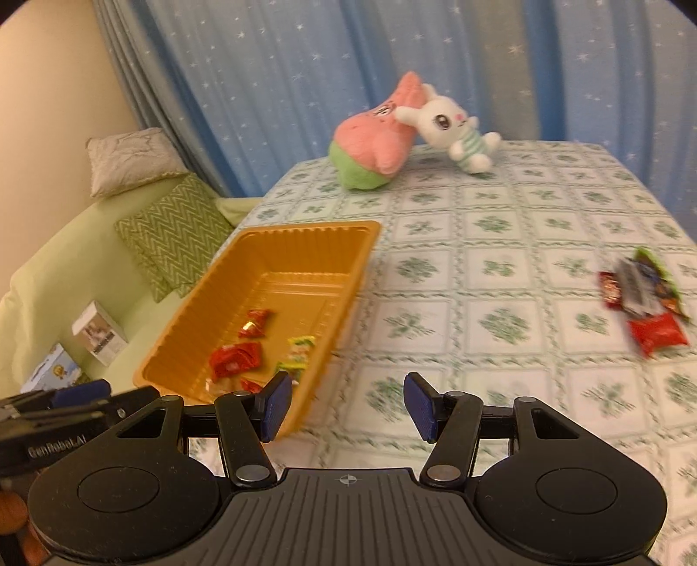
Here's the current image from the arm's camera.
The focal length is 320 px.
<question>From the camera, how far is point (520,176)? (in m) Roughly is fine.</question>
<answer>0.49</answer>
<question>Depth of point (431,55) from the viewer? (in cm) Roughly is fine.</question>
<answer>63</answer>
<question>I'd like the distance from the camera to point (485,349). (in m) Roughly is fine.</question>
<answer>0.29</answer>
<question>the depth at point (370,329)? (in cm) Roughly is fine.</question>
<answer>35</answer>
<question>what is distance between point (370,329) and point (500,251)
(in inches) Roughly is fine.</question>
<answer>8</answer>
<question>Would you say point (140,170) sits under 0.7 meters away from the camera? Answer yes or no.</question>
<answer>no</answer>
